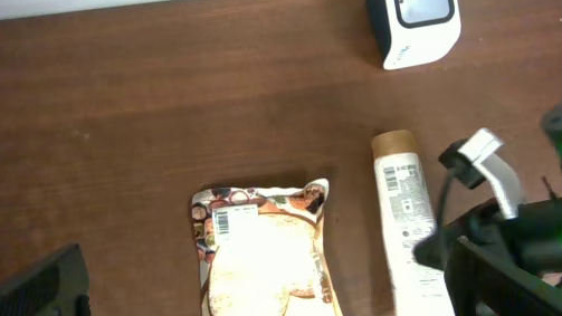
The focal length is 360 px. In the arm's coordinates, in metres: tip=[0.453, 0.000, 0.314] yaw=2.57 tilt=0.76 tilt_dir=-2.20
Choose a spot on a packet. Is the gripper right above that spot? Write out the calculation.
Packet: pixel (264, 276)
Spot straight below the gripper: (252, 250)
Offset right in the image ≈ 0.012 m
Offset up in the image ≈ -0.027 m
Image right, in the arm's axes = (cos(yaw), sin(yaw)) = (cos(2.57), sin(2.57)) = (-0.841, 0.541)
Image up, in the arm's axes = (-sin(yaw), cos(yaw)) = (-0.541, -0.841)
Move = offset right * image right + offset up * image up = 0.012 * (-0.841, 0.541) + (-0.027) * (-0.541, -0.841) = (0.005, 0.029) m
Target = tip + move = (0.453, 0.000) + (0.005, 0.029) = (0.458, 0.029) m
Length of the move = sqrt(0.005^2 + 0.029^2) = 0.029 m
Lined up (within 0.02 m)? 0.029 >= 0.02, so no
